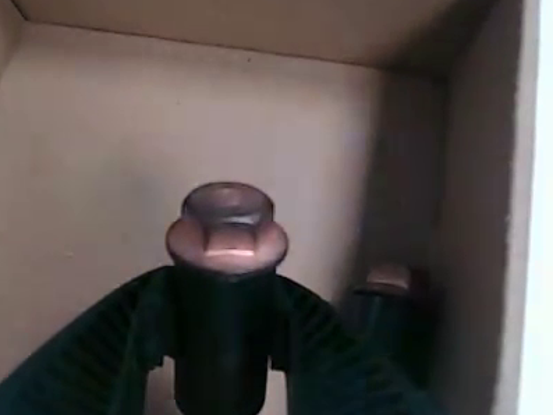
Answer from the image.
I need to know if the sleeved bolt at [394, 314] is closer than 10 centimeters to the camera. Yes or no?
no
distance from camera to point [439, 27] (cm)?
approximately 17.9 centimeters
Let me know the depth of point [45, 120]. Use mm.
approximately 202 millimeters
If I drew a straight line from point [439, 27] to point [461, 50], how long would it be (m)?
approximately 0.012 meters
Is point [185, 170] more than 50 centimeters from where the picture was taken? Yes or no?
no
